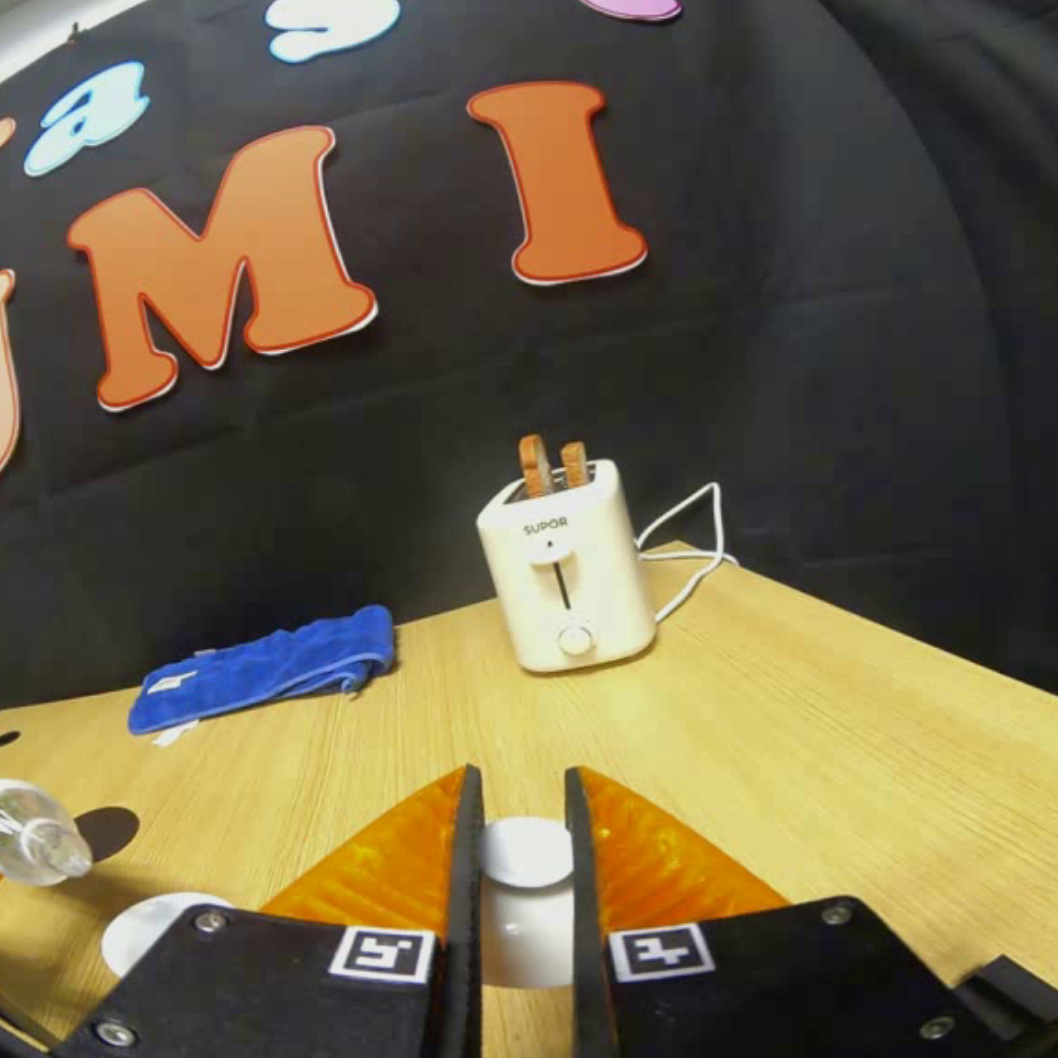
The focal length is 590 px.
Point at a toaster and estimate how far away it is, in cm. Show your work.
Location: (569, 587)
Endpoints: (490, 572), (631, 534)
Size in pixels = sqrt((631 - 490)^2 + (572 - 534)^2) = 146 px
Real size ≈ 11.2 cm
Depth = focal length * real size / size in pixels = 590 * 11.2 / 146 = 45.3 cm
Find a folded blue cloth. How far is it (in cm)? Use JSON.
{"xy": [267, 668], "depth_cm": 57.0}
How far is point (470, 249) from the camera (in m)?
0.59
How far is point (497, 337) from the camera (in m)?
0.62
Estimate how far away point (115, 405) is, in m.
0.58
